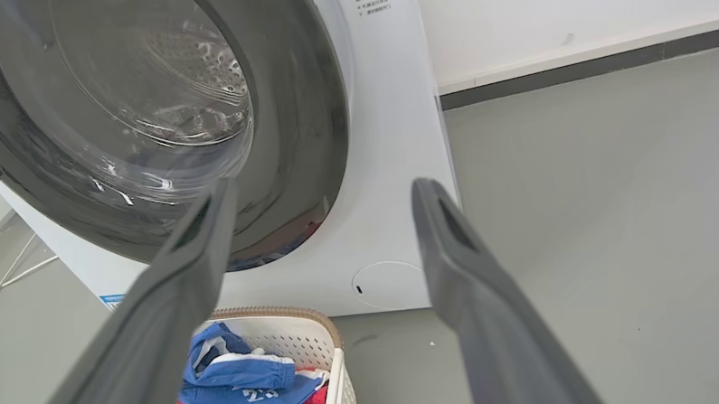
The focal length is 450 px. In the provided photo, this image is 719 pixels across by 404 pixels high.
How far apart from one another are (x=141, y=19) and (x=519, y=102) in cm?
86.5

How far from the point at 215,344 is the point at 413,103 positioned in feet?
1.297

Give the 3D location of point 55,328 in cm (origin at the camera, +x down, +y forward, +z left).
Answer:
(28.0, 93.3, 66.6)

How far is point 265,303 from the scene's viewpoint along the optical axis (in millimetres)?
698

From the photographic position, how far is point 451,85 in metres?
1.070

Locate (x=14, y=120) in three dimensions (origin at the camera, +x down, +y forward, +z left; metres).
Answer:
(-0.095, 0.479, 0.407)

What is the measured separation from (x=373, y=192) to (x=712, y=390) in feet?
1.443

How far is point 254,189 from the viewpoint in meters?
0.458

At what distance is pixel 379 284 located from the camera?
2.136 feet

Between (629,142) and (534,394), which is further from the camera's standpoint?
(629,142)

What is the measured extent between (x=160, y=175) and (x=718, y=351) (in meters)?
0.715

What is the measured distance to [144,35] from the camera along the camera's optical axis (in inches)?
17.93

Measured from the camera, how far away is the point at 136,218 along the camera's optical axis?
1.756ft

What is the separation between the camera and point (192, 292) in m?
0.083

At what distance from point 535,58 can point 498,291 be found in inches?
42.17

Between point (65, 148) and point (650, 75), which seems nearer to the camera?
point (65, 148)

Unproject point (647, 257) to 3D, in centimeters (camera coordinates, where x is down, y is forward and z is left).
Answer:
(7.8, 68.4, -41.2)

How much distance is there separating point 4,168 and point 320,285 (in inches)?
17.24

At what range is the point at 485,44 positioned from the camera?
101.1 cm

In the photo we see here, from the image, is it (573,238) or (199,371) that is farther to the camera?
(573,238)

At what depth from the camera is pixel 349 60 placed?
427 millimetres

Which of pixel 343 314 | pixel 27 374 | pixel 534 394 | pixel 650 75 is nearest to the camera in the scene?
pixel 534 394

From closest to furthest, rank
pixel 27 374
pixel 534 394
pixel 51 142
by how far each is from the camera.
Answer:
1. pixel 534 394
2. pixel 51 142
3. pixel 27 374
